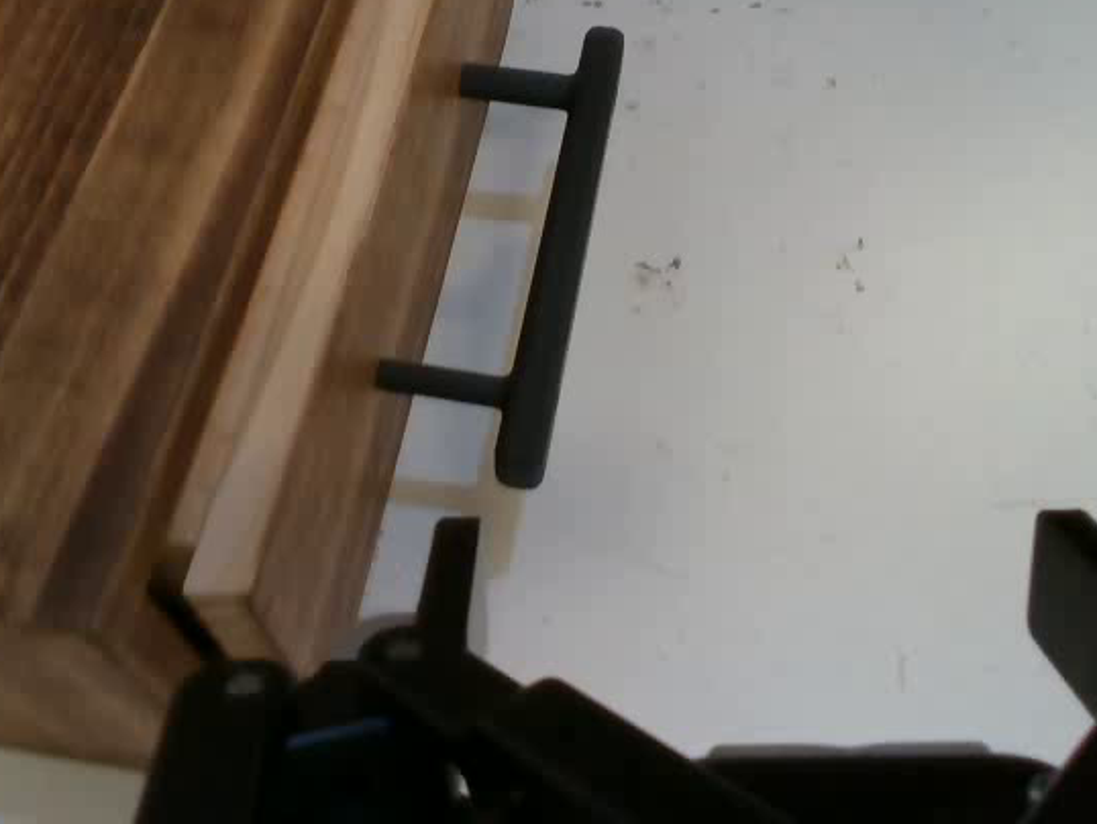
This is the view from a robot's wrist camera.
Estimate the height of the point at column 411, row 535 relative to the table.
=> 0.000 m
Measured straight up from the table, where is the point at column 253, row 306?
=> 0.125 m
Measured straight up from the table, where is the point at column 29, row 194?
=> 0.138 m
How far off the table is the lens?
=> 0.383 m
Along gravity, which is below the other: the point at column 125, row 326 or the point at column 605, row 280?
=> The point at column 605, row 280
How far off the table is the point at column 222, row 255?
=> 0.132 m
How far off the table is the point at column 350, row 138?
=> 0.120 m
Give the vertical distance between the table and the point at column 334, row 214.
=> 0.120 m
